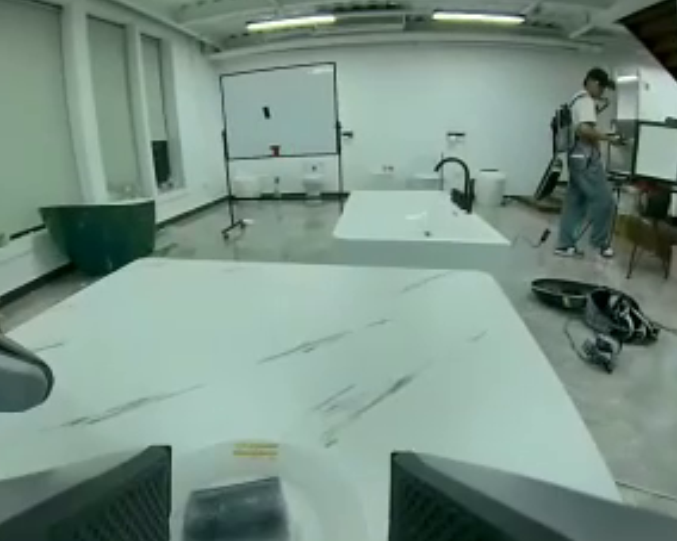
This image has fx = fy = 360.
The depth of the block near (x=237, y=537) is 0.2 metres.
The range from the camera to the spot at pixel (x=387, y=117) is 5.4 metres.
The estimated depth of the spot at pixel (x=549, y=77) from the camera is 5.0 metres.
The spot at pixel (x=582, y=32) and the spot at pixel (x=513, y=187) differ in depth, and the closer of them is the spot at pixel (x=582, y=32).
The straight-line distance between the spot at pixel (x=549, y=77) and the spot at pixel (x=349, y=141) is 3.4 metres.
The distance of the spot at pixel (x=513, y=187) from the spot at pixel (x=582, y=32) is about 2.6 metres.
